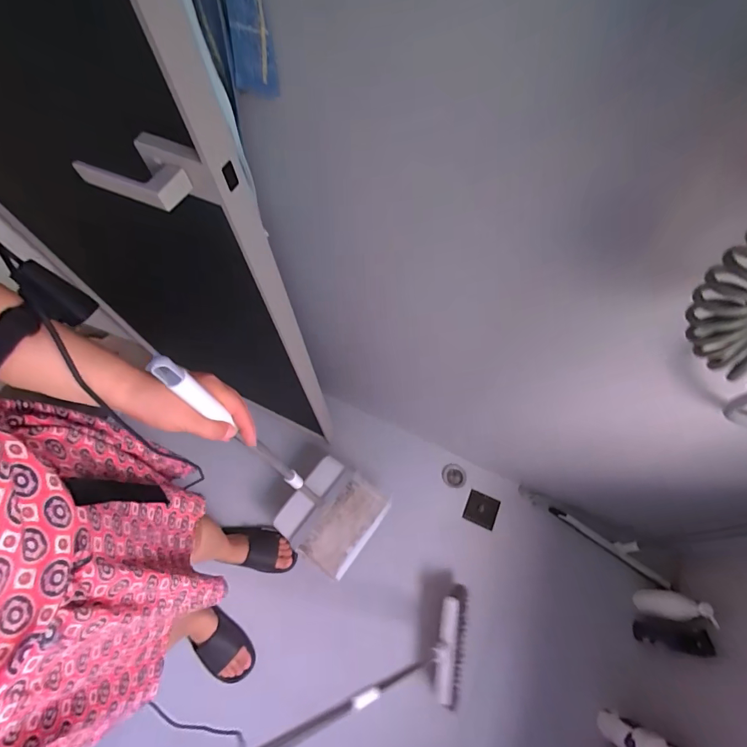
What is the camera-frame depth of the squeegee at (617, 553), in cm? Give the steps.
Edges: (549, 506), (672, 589)
Actual size across the view ≈ 43.0 cm
Size in the image = √((672 − 549)² + (589 − 506)²) = 148 px
Focal length ≈ 400 px
Distance = focal length × actual size / size in the image = 400 × 43.0 / 148 = 116.2 cm
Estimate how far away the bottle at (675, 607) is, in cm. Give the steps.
Edges: (632, 597), (714, 614)
Actual size across the view ≈ 21.5 cm
Size in the image = √((714 − 632)² + (614 − 597)²) = 84 px
Distance = focal length × actual size / size in the image = 400 × 21.5 / 84 = 102.4 cm
